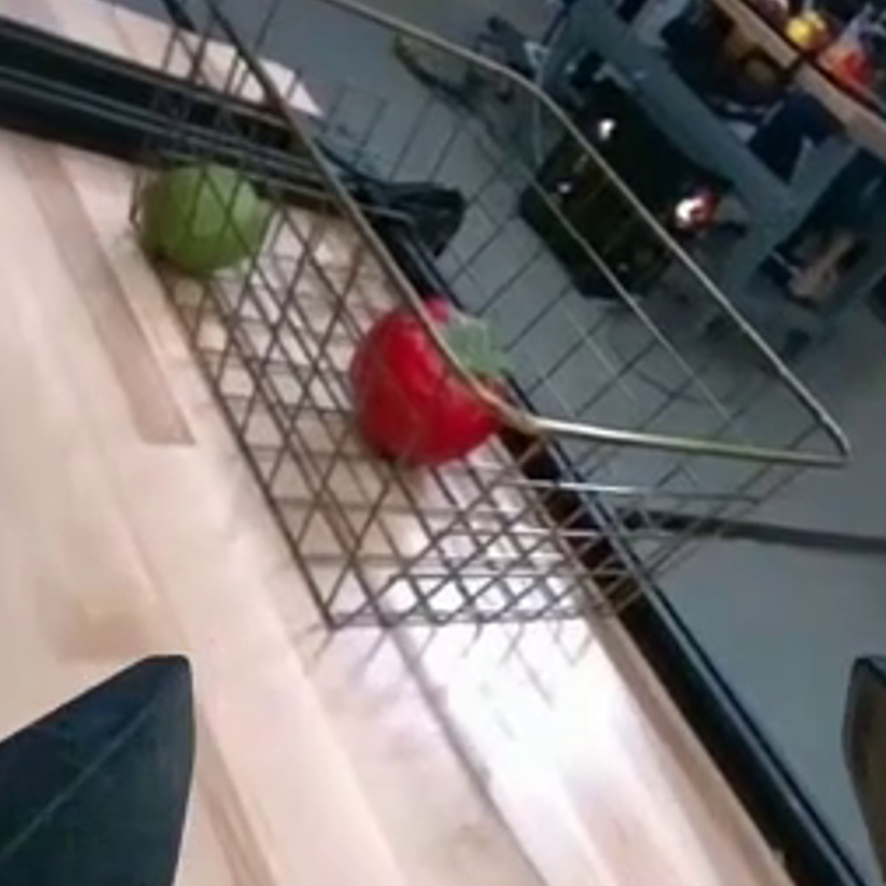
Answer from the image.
Suppose the green round fruit at (x=204, y=222) is to be moved into the tomato at (x=421, y=411)'s column of the photo. Is the needed shift toward the left?
no
Reading the photo row by row from the top, which of the tomato at (x=421, y=411) or the green round fruit at (x=204, y=222) would you reach first?
the green round fruit
Which way should the camera turn, left or right, for the green round fruit at (x=204, y=222) to leave the frame before whatever is at the centre of the current view does?
right
